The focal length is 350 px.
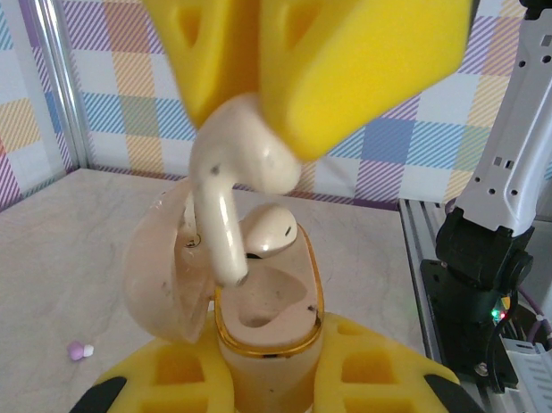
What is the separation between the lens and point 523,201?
333mm

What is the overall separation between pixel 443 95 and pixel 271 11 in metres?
0.676

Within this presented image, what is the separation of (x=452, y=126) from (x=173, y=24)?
696mm

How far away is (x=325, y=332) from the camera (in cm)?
8.4

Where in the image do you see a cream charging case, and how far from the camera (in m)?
(269, 333), 0.073 m

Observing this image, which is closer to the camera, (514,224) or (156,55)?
(514,224)

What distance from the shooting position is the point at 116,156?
32.60 inches

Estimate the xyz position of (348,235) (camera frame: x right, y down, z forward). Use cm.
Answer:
(12.4, 5.0, 60.0)

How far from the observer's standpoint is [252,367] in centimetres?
7.2

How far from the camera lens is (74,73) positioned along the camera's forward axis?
746 millimetres

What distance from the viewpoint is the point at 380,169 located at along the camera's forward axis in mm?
711

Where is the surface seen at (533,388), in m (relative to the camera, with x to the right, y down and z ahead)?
(0.267, 0.189, 0.364)

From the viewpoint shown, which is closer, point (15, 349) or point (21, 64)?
point (15, 349)

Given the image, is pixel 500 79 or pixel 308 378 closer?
pixel 308 378

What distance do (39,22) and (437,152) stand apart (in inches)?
32.08

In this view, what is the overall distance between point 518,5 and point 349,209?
1.376ft

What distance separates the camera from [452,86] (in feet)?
2.023

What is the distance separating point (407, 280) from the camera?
507 millimetres
